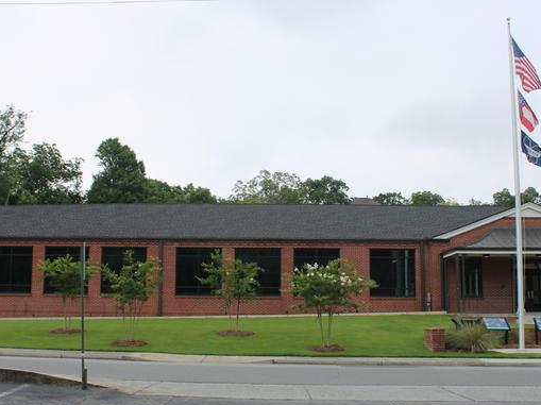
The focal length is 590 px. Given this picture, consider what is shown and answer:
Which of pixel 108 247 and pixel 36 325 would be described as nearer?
pixel 36 325

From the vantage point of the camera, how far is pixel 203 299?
30810 millimetres

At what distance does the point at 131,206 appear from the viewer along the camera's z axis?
1440 inches

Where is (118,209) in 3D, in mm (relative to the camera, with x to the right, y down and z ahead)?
(-9222, 463, 35939)

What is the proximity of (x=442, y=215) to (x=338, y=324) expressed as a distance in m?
13.8

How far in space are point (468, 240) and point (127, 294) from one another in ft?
61.0

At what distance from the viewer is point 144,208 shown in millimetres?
36246

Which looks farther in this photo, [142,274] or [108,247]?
[108,247]

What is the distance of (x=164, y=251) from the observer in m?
31.4

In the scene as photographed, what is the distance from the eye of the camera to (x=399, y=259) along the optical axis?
31.5m

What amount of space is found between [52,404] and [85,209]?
92.6 feet

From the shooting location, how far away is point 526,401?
10.3 meters

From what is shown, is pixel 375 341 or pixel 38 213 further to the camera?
pixel 38 213

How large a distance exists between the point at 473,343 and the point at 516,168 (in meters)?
6.11

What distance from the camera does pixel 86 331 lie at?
23.2m

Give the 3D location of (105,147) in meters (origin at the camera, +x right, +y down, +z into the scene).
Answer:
(-20.58, -6.87, 74.30)

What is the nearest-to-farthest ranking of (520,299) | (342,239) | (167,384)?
(167,384), (520,299), (342,239)

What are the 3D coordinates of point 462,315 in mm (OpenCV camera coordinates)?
(8075, 4738, 24901)

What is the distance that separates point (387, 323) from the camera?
2506cm

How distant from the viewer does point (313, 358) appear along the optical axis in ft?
56.7

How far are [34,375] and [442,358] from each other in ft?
38.7

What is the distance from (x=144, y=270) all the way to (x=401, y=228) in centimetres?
1640

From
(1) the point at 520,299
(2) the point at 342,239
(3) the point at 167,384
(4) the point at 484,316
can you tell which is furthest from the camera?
(2) the point at 342,239
